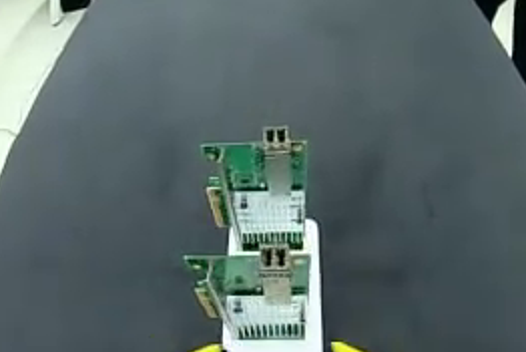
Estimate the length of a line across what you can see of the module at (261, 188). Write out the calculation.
Physical size ~ 6.6 cm
Endpoints: (207, 191), (305, 187)
Apparent size = sqrt((305 - 207)**2 + (191 - 187)**2) = 98 px
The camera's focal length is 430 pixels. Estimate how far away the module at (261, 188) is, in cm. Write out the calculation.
Distance = focal length * physical size / apparent size = 430 * 6.6 / 98 = 29.0 cm
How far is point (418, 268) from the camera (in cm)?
35.6
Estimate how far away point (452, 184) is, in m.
0.406
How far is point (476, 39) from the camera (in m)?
0.545
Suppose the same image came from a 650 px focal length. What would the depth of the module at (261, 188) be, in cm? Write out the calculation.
Distance = focal length * physical size / apparent size = 650 * 6.6 / 98 = 43.8 cm
